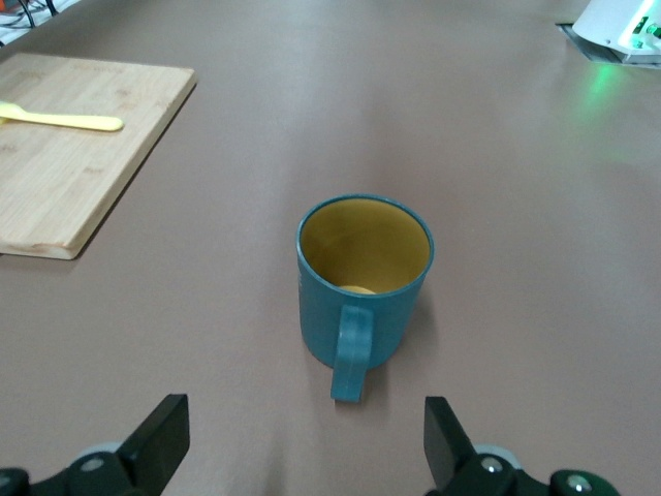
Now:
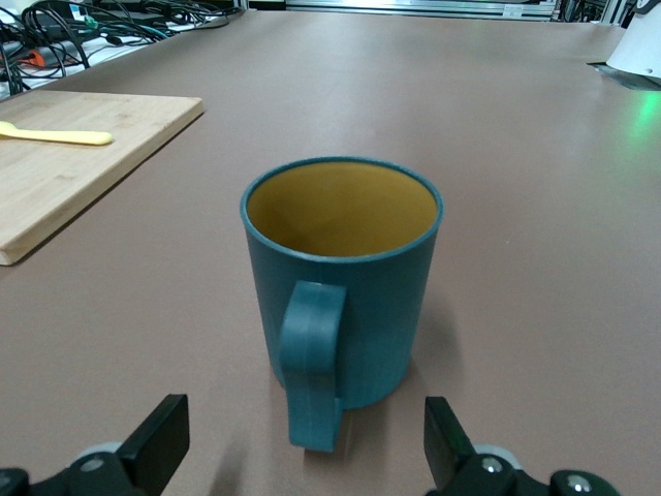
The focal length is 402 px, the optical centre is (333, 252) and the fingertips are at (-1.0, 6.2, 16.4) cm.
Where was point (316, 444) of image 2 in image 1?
[349, 398]
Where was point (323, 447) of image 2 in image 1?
[353, 400]
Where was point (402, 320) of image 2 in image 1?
[402, 318]
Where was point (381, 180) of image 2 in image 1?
[387, 212]
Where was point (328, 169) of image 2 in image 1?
[349, 204]
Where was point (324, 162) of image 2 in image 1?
[347, 199]
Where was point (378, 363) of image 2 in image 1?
[386, 345]
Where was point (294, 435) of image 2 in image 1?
[335, 394]
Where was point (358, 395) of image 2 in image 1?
[371, 362]
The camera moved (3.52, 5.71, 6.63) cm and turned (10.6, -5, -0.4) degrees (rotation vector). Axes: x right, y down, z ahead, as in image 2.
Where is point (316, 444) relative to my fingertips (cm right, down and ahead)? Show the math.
In image 1: (349, 398)
Lens distortion: small
Without the rotation = (349, 398) rotated by (-10.6, 5, 0.4) degrees = (386, 491)
Parallax in x = 386 - 316 = 70 px
Pixels from centre = 386 - 333 = 53 px
Depth = (focal length · move right - pixels from centre · move ahead) / parallax = (402 · 3.52 - 53 · 6.63) / 70 = (1415.04 - 351.39) / 70 = 1063.65 / 70 = 15.2 cm
Right of the camera = (x - centre x) · depth / focal length = (316 - 333) · 15.2 / 402 = -0.6 cm
Down from the camera = (y - centre y) · depth / focal length = (444 - 252) · 15.2 / 402 = 7.3 cm
From the fingertips = (right, down, depth) - fingertips = (-0.6, 7.3, 15.2) - (-1.0, 6.2, 16.4) = (0.4, 1.1, -1.2) cm
If I closed now, would that point be between the fingertips? maybe
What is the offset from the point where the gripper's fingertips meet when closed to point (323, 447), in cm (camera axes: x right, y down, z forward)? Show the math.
In image 1: (353, 400)
Lens distortion: small
Without the rotation = (353, 400) rotated by (-10.6, 5, 0.4) degrees = (391, 494)
Parallax in x = 391 - 323 = 68 px
Pixels from centre = 391 - 333 = 58 px
Depth = (focal length · move right - pixels from centre · move ahead) / parallax = (402 · 3.52 - 58 · 6.63) / 68 = (1415.04 - 384.54) / 68 = 1030.5 / 68 = 15.2 cm
Right of the camera = (x - centre x) · depth / focal length = (323 - 333) · 15.2 / 402 = -0.4 cm
Down from the camera = (y - centre y) · depth / focal length = (447 - 252) · 15.2 / 402 = 7.4 cm
From the fingertips = (right, down, depth) - fingertips = (-0.4, 7.4, 15.2) - (-1.0, 6.2, 16.4) = (0.6, 1.2, -1.2) cm
If I closed now, would that point be between the fingertips? maybe
